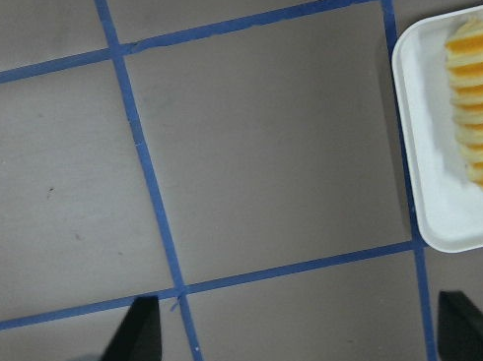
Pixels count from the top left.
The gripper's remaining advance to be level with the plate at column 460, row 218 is 27.6 cm.
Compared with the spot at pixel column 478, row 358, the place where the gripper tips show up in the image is higher.
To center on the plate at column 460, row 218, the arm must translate right.
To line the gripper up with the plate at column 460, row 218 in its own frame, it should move 17.8 cm right and 4.4 cm down.
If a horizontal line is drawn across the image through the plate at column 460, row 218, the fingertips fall below it.
